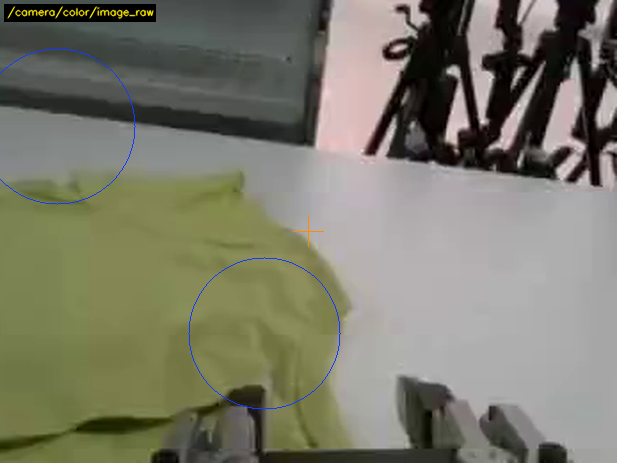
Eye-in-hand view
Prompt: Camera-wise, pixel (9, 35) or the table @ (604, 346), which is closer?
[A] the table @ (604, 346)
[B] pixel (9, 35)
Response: A

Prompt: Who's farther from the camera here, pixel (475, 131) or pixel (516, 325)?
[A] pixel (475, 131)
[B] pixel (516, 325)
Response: A

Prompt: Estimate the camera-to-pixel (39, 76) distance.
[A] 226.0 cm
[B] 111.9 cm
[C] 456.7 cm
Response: B

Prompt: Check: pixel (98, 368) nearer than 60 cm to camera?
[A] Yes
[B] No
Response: A

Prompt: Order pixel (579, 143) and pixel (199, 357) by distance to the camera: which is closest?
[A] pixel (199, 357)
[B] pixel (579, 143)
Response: A

